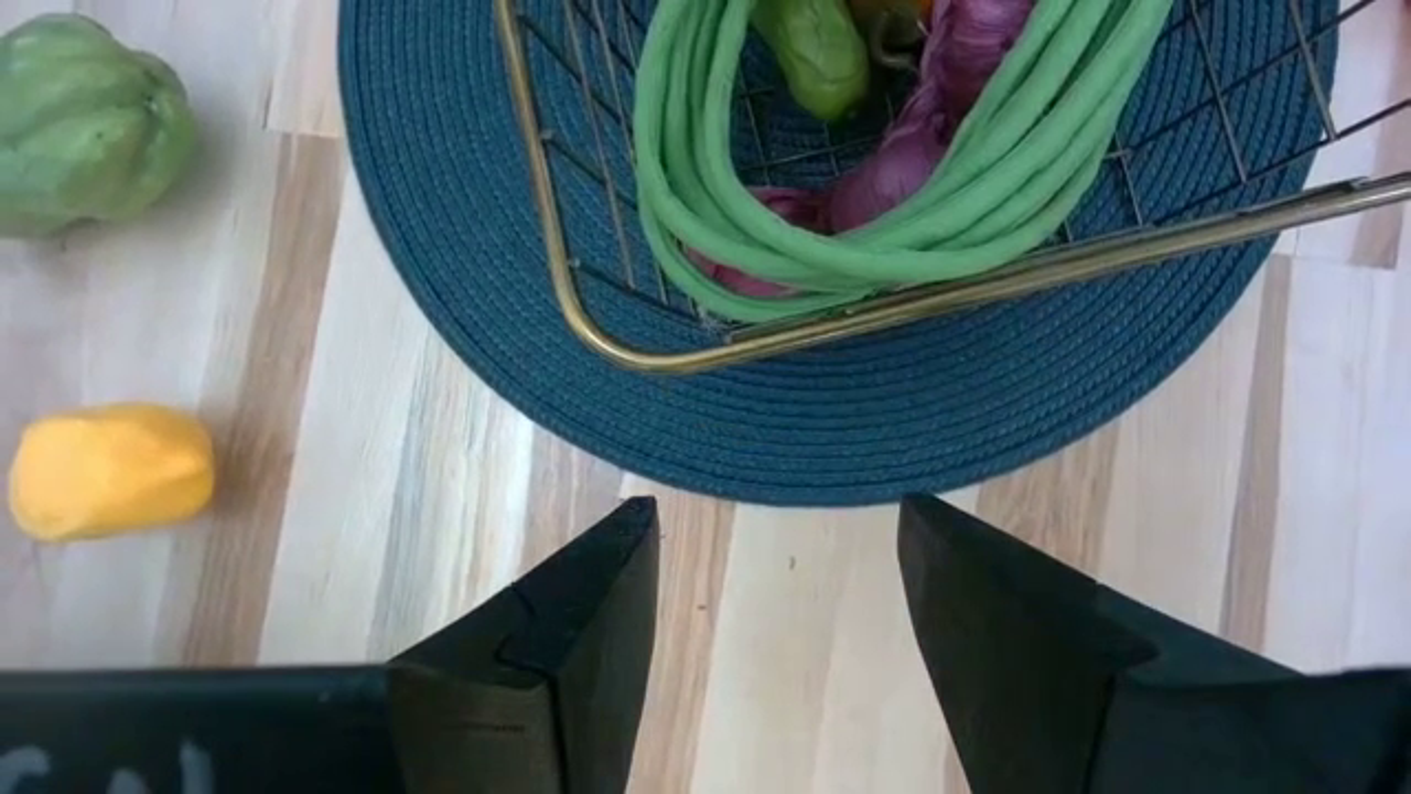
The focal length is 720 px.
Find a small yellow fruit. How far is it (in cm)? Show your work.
Location: (115, 464)
Edge pixels: (101, 409), (119, 532)
Size in pixels = sqrt((119 - 101)^2 + (532 - 409)^2) = 124 px
True size: about 4.3 cm
Distance from the camera = focal length * true size / size in pixels = 720 * 4.3 / 124 = 25.0 cm
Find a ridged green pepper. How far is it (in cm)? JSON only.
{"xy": [95, 111], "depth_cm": 24.2}
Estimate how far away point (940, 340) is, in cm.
26.5
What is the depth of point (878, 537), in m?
0.265
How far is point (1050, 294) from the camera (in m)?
0.263
